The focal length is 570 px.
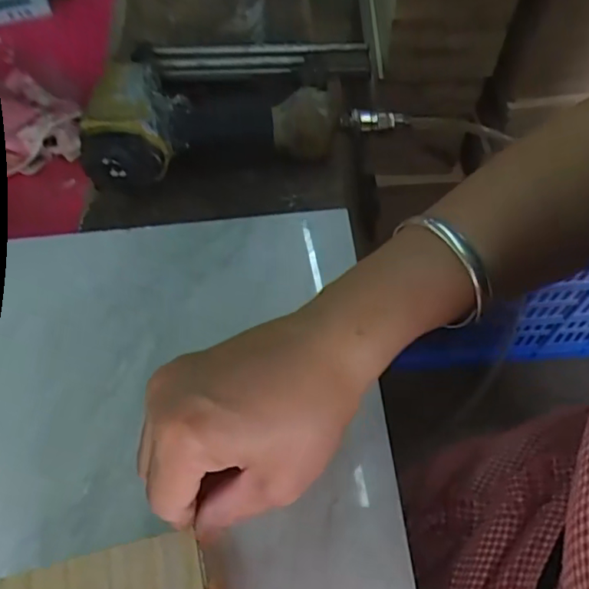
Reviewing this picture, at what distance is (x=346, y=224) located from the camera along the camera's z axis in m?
0.438

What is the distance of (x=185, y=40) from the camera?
0.577 meters

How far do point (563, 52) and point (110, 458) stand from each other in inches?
19.89

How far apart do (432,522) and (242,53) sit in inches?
16.44

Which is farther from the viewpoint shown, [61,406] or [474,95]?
[474,95]

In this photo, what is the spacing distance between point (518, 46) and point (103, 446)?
0.473m

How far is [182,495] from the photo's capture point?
0.248 m

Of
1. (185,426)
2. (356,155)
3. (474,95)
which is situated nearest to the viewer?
(185,426)

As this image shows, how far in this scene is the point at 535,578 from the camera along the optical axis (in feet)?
1.012

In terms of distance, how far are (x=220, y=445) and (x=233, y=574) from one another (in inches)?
5.13

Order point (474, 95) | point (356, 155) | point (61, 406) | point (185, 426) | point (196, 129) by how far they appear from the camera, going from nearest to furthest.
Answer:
1. point (185, 426)
2. point (61, 406)
3. point (196, 129)
4. point (474, 95)
5. point (356, 155)

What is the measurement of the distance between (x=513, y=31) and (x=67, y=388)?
462 mm

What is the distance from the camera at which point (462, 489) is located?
391 millimetres

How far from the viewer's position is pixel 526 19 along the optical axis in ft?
1.579

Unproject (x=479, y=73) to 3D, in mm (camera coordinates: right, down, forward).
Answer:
(174, -207, 533)

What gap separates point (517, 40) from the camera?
1.641 ft

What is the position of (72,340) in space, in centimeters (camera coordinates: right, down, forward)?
(-15.3, 3.1, 39.2)

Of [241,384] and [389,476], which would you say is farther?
[389,476]

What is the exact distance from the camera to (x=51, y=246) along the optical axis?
16.91 inches

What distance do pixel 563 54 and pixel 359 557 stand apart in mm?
462

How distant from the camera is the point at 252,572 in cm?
32.0

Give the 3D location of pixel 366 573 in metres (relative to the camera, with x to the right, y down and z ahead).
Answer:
(0.041, 0.159, 0.324)

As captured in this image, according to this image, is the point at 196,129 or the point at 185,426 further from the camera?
the point at 196,129
